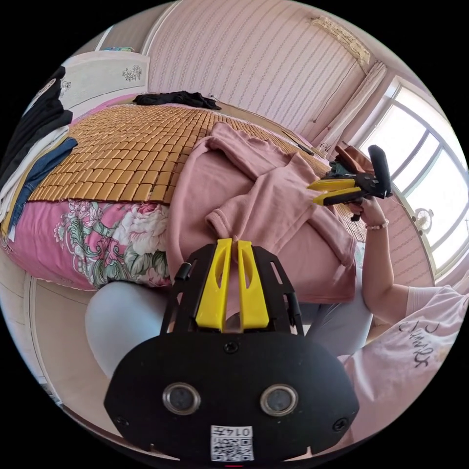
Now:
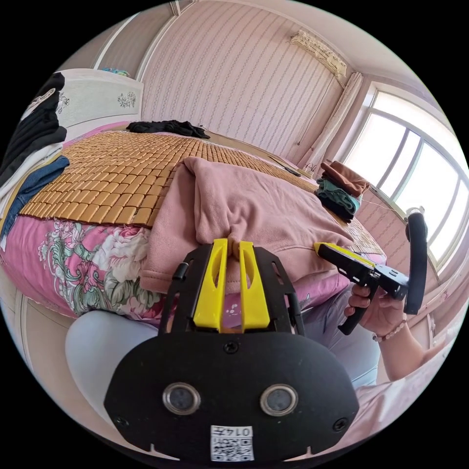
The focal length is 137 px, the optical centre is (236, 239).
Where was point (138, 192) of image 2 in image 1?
[152, 169]
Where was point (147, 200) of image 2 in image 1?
[161, 177]
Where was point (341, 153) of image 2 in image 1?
[358, 137]
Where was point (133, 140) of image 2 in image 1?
[141, 113]
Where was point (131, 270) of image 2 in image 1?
[150, 244]
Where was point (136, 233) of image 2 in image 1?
[153, 209]
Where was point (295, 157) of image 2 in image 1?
[310, 134]
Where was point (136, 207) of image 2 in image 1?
[152, 184]
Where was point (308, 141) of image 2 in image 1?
[325, 120]
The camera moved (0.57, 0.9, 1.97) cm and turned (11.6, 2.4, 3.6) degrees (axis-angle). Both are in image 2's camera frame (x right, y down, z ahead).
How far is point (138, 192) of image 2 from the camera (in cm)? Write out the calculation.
Same point in image 1: (152, 169)
Lens distortion: too large to triangulate
Depth ≈ 21.1 cm
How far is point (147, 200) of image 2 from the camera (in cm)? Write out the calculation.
Same point in image 1: (161, 177)
Lens distortion: too large to triangulate
Depth ≈ 20.5 cm
